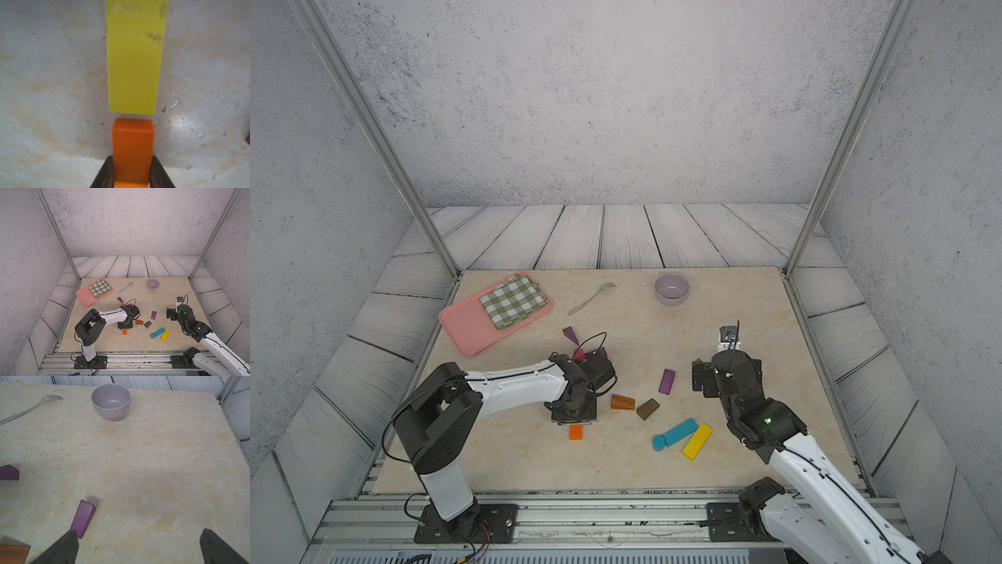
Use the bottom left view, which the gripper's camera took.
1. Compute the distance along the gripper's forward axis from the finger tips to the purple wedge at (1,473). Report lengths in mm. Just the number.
169
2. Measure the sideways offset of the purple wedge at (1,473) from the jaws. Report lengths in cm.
30.0 to the left
